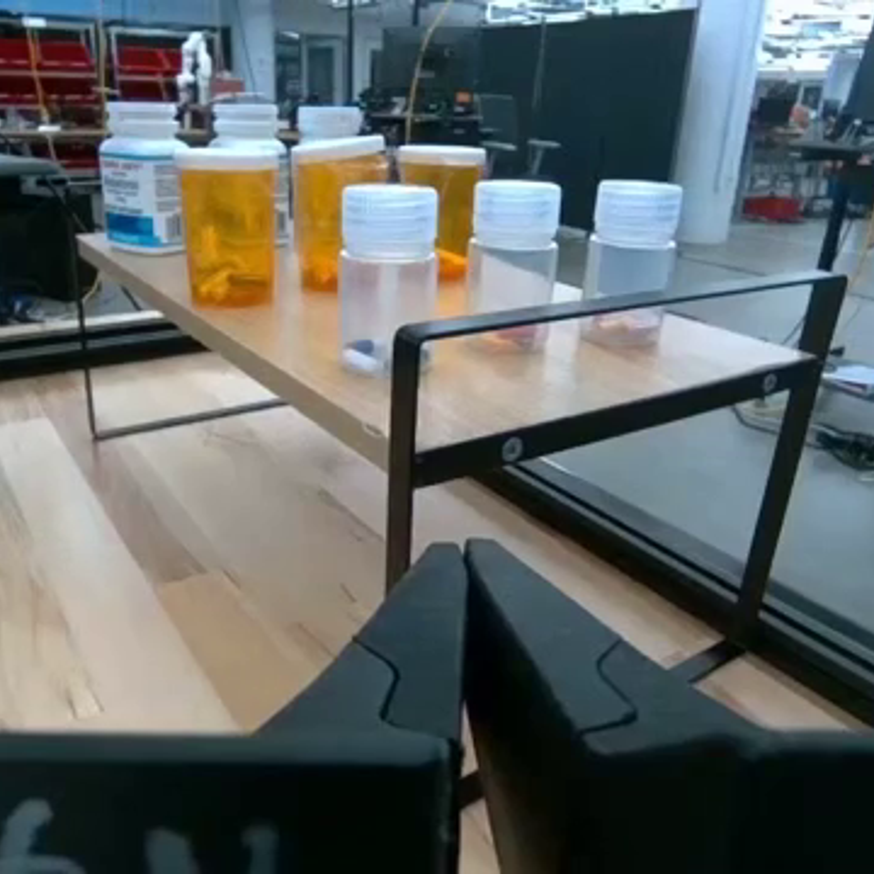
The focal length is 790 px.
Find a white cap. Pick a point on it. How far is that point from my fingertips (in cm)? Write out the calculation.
Where the fingertips would meet: pixel (459, 576), depth: about 10.9 cm
White cap: pixel (389, 210), depth: about 25.8 cm
Forward = object depth - fingertip depth = 25.8 - 10.9 = 14.9 cm
Right of the fingertips: about -0.8 cm
Down from the fingertips: about -9.4 cm
Straight-line distance = sqrt(forward^2 + right^2 + down^2) = sqrt(14.9^2 + (-0.8)^2 + (-9.4)^2) = 17.6 cm
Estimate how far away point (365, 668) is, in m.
0.069
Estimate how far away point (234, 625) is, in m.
0.378
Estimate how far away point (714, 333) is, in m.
0.342
